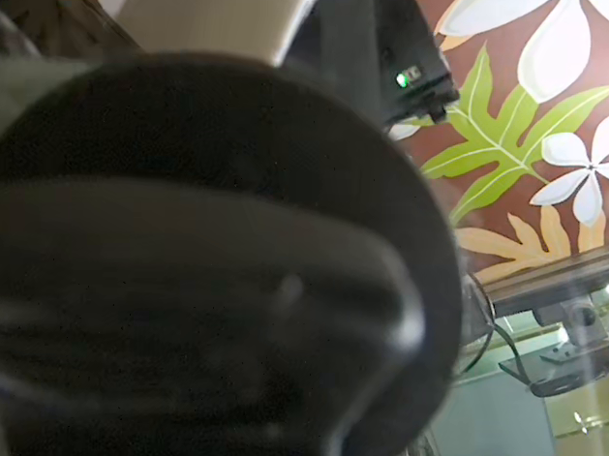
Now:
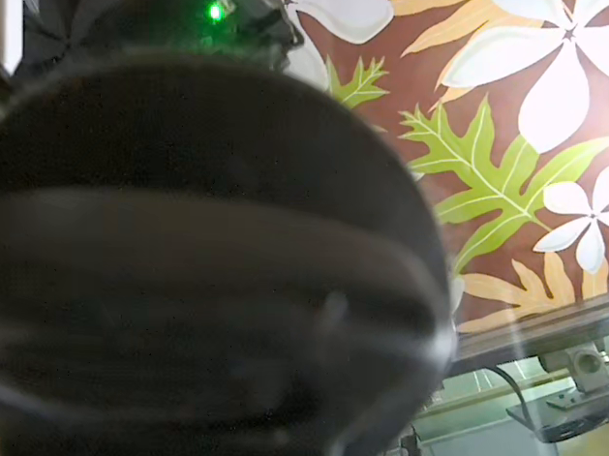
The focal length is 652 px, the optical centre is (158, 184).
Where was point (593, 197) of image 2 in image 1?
[592, 147]
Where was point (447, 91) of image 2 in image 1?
[445, 40]
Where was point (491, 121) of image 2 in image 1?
[489, 70]
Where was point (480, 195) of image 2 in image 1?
[477, 147]
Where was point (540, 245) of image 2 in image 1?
[537, 198]
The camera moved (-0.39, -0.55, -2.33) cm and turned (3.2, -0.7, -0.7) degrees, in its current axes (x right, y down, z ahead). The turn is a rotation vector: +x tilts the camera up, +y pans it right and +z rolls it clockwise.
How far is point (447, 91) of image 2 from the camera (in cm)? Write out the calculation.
In image 1: (445, 40)
Lens distortion: small, but non-square pixels can throw off triangulation
Depth ≈ 77.0 cm
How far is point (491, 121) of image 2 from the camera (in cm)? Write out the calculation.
In image 1: (489, 70)
Lens distortion: small, but non-square pixels can throw off triangulation
Depth ≈ 77.9 cm
